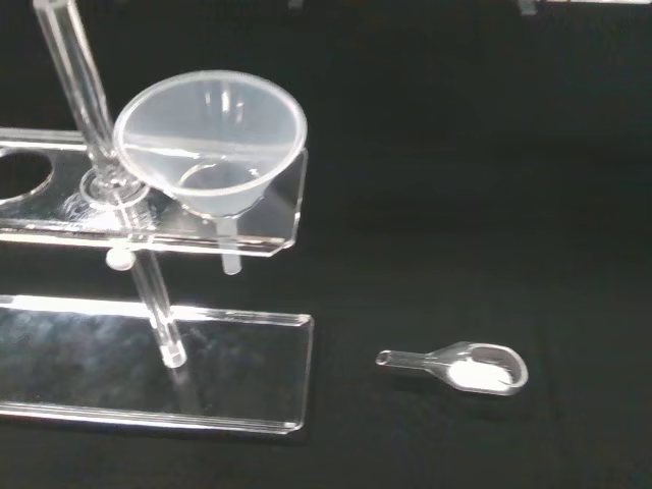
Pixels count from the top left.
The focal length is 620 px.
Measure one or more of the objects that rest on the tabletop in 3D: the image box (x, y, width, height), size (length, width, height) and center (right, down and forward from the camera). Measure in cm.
- clear scoop: [376, 342, 153, 53], [10.7, 2.9, 2.2], [9.2, 9.0, 45.5] cm

